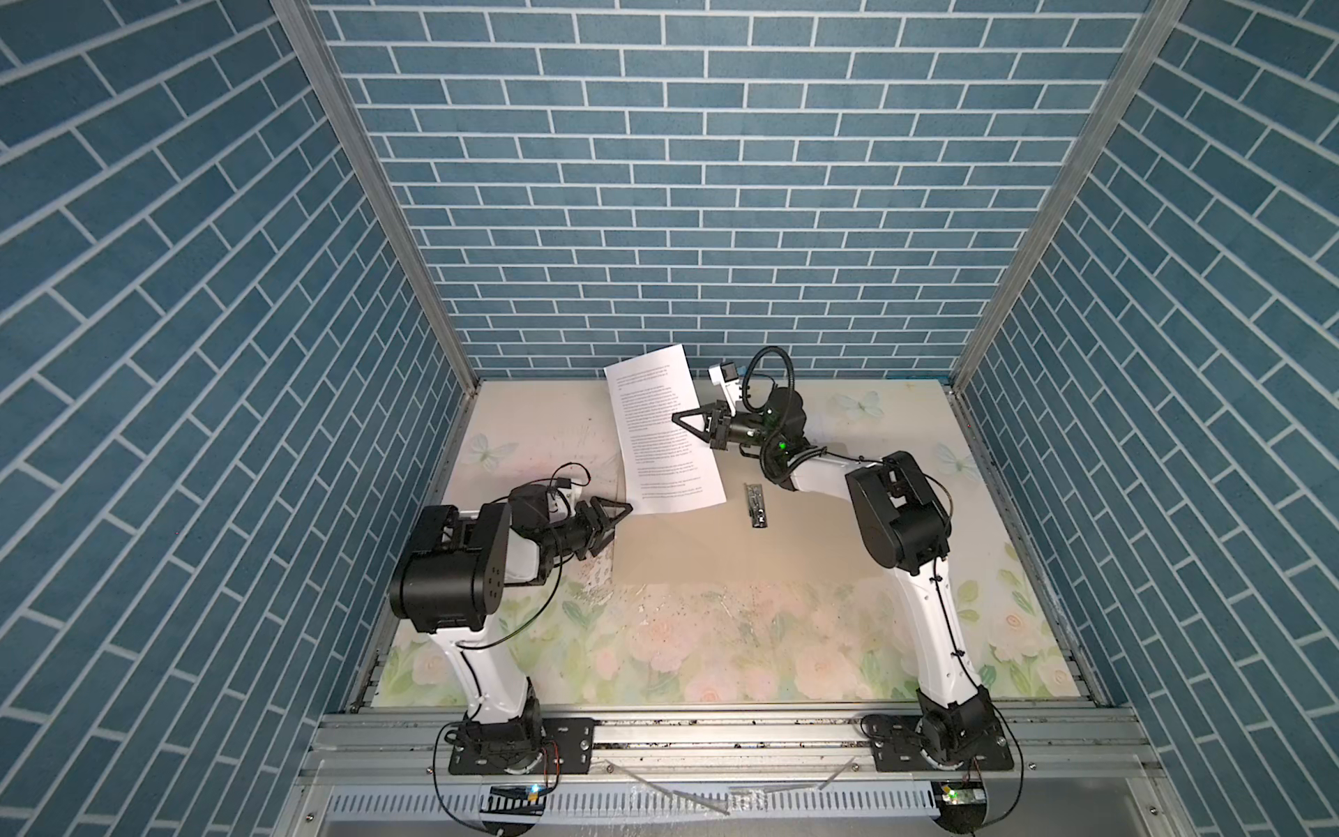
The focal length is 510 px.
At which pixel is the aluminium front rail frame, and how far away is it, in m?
(651, 773), 0.740 m
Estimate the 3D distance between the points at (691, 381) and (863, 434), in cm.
47.0
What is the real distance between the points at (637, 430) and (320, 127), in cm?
68.1
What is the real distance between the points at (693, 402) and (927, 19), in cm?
66.0
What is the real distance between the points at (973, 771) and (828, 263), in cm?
88.5
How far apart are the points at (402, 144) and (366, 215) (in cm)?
13.8
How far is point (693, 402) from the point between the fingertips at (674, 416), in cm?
4.3
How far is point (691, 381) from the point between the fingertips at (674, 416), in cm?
7.1
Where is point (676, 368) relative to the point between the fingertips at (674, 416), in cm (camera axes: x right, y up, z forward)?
0.4, 8.4, -1.8
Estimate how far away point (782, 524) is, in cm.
98.6
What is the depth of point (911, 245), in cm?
101.0
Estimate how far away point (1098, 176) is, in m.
0.862
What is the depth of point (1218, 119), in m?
0.656
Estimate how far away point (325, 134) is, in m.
0.797
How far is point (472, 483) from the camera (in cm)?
106.1
